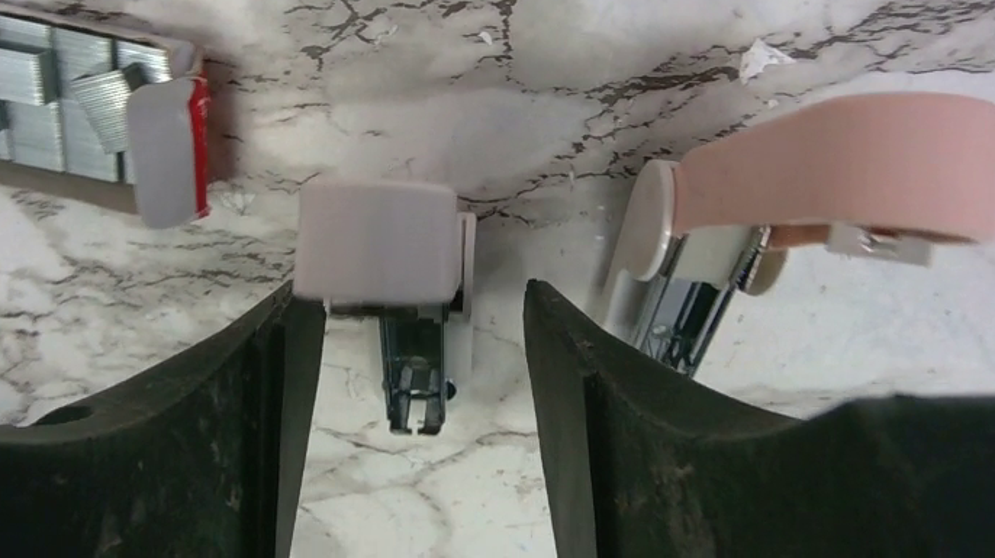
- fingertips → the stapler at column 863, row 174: 3.8 inches
